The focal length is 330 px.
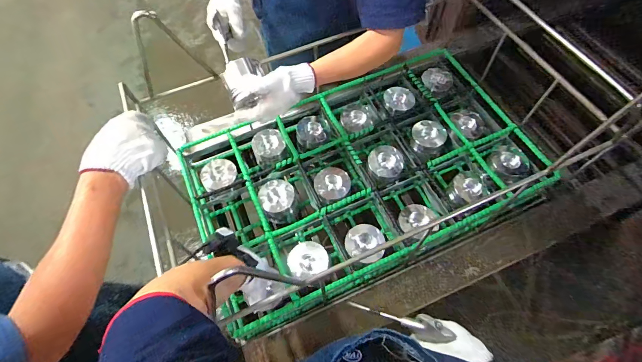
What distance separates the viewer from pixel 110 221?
19.35 inches

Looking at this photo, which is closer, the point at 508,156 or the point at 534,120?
the point at 508,156

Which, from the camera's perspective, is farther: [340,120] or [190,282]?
[340,120]

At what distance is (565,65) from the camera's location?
0.726m

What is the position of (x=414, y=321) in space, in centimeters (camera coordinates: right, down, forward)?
(14.8, 22.2, 51.8)

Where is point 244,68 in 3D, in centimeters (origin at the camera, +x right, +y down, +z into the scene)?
(-15.5, -22.8, 66.1)

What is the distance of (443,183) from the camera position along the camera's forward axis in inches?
33.94

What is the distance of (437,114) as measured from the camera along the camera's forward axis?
86.8cm

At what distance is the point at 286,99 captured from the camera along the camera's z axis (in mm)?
663

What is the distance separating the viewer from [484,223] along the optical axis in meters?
0.770

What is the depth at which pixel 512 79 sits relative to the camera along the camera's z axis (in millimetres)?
1088

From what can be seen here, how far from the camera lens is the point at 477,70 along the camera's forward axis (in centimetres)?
108.8

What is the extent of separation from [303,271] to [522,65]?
0.937 m

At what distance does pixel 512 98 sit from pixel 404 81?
1.449 ft

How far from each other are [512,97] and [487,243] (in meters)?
0.608

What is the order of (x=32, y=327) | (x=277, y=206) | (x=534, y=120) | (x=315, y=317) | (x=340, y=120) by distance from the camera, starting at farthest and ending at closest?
(x=534, y=120), (x=340, y=120), (x=277, y=206), (x=315, y=317), (x=32, y=327)

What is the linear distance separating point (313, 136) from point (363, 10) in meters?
0.316

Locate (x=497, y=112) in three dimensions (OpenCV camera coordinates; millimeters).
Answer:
(465, -180, 863)

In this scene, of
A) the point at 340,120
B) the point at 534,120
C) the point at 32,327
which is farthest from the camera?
the point at 534,120

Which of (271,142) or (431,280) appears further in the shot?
(271,142)

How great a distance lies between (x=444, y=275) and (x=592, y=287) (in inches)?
11.24

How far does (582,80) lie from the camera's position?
0.705 metres

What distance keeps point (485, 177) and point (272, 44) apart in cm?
64.9
